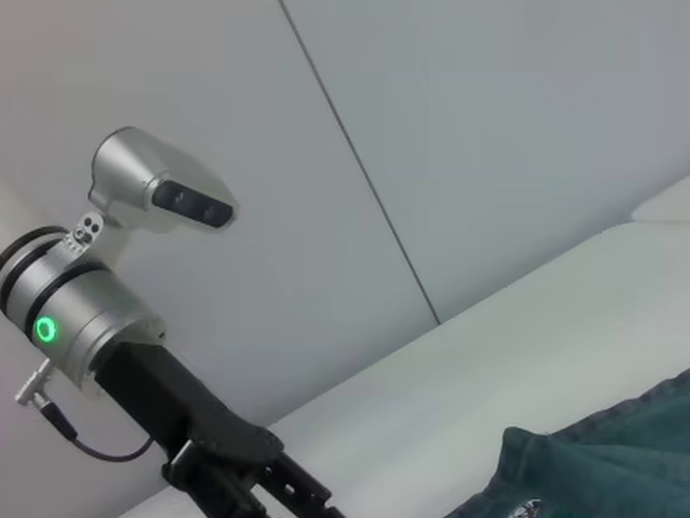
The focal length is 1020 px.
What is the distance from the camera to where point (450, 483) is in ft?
1.986

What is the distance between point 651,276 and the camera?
0.767 metres

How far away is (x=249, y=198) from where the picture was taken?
34.01 inches

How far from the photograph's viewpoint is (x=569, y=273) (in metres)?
0.869

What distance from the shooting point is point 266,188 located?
34.12 inches

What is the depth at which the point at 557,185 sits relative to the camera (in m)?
0.938

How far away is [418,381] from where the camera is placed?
800mm

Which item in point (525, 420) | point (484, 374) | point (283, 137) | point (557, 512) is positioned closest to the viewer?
point (557, 512)

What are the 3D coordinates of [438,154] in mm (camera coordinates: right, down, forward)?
(83, -92, 903)

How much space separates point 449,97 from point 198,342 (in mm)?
303

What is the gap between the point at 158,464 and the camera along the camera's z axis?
85.9cm

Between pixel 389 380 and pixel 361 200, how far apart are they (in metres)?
0.161

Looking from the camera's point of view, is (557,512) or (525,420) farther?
(525,420)

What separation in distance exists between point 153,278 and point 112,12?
0.213 m

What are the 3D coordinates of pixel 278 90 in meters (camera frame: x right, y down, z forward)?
(-0.055, -0.140, 0.856)

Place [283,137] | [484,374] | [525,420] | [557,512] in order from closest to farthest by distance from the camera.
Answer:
[557,512] < [525,420] < [484,374] < [283,137]

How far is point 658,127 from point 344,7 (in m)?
0.323

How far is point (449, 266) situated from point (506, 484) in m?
0.375

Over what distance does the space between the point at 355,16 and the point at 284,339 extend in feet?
0.926

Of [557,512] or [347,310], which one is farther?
[347,310]

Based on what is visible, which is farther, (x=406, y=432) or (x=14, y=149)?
(x=14, y=149)

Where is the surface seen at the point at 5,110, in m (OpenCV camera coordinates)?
(-0.258, -0.113, 0.801)

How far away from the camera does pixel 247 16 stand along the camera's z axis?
0.840 metres
